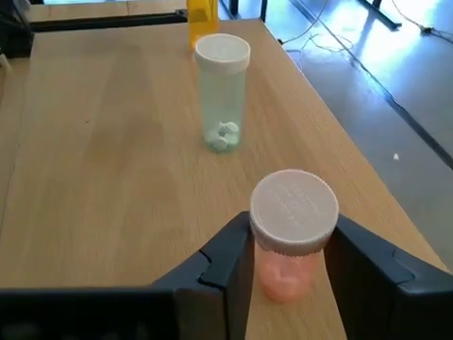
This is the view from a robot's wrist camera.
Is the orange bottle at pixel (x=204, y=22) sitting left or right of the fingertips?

Left.

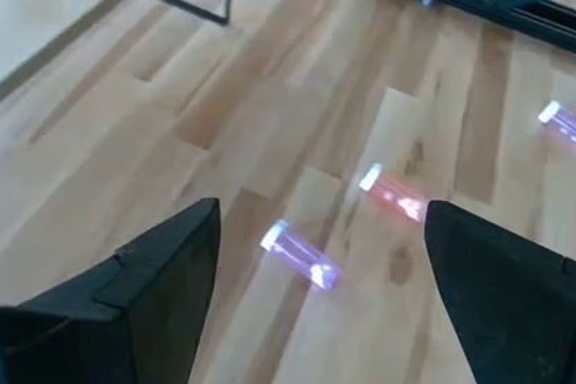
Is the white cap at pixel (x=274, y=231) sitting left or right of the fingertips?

Left.

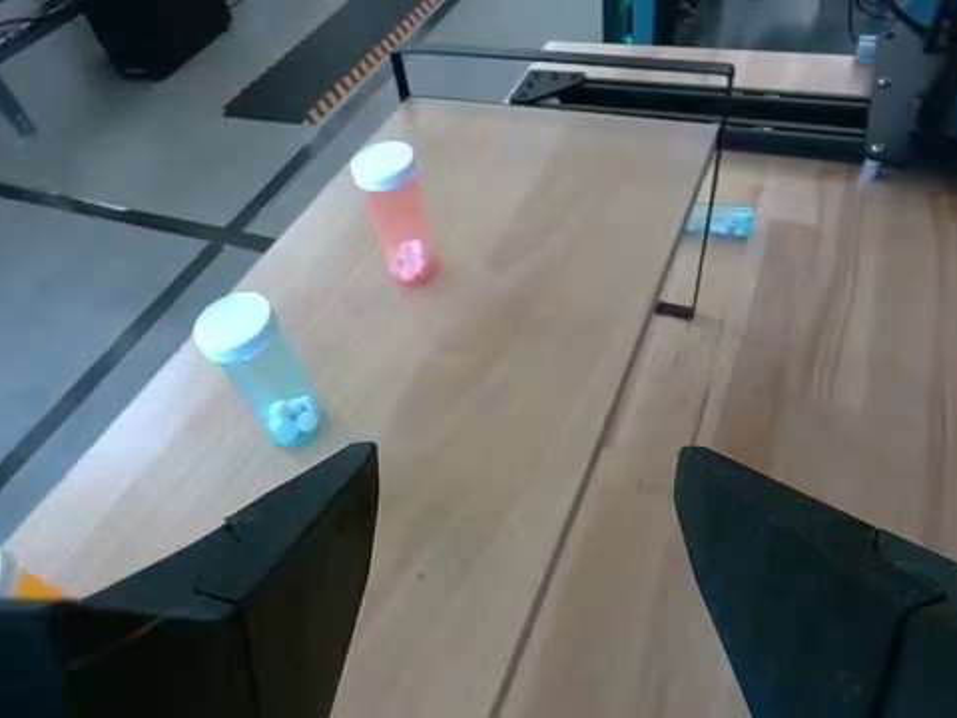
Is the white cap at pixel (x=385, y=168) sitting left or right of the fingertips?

Left.

